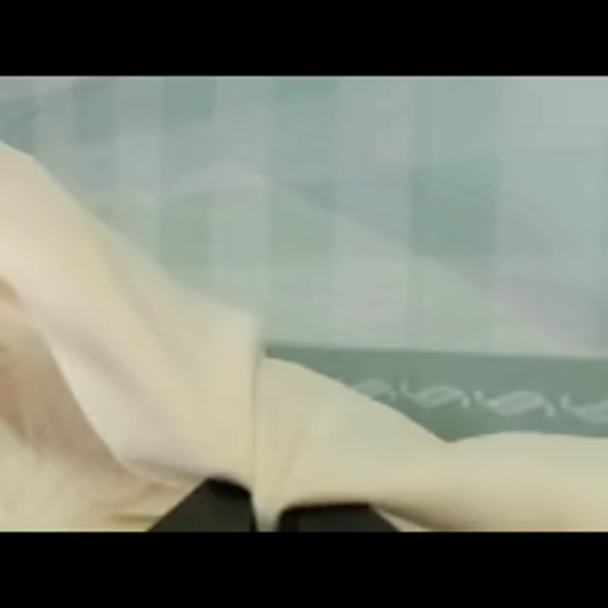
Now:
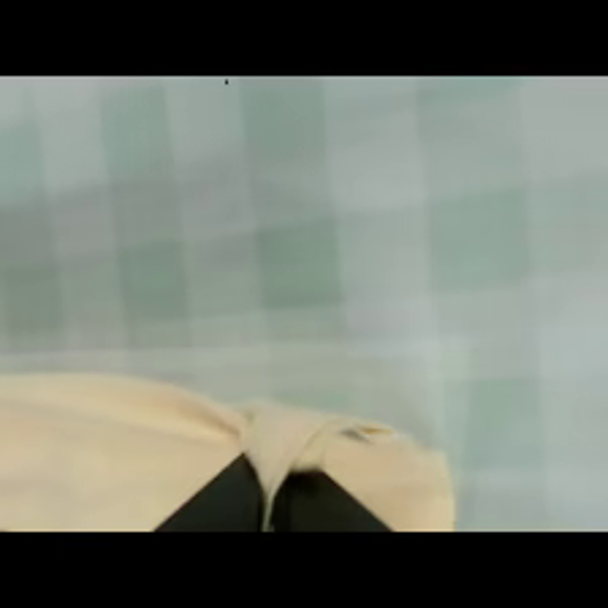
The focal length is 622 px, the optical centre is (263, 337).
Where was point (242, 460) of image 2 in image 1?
on the gripper
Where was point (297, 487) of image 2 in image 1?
on the gripper
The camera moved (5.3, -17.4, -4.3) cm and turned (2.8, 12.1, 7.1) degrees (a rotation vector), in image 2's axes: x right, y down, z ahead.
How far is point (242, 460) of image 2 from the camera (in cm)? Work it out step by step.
Match in image 1: it moves with the camera, so can't triangulate
Depth by eye ~ 17.7 cm
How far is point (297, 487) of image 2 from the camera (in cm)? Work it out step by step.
Match in image 1: it moves with the camera, so can't triangulate
Depth by eye ~ 15.6 cm
